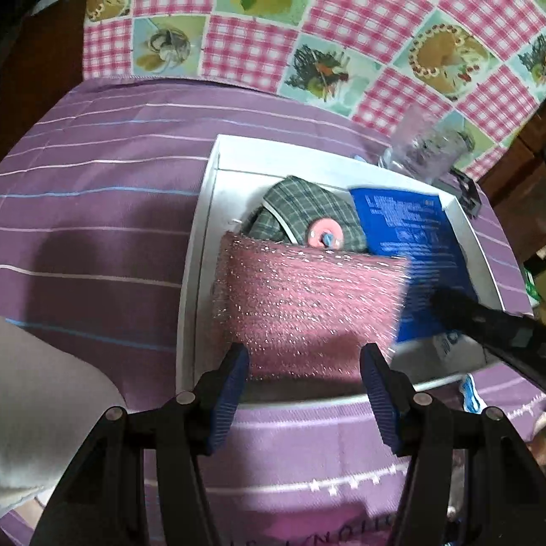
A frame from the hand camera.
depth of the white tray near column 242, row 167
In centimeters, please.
About 21.4 centimeters
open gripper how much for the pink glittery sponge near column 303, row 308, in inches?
About 2.7 inches
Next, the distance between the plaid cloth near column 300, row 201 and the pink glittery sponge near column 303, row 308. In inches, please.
About 2.7 inches
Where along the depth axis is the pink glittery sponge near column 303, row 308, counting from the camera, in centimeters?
About 13.1 centimeters
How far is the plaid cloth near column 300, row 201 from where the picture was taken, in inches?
About 6.2 inches
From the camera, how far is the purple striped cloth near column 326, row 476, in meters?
About 0.130 meters
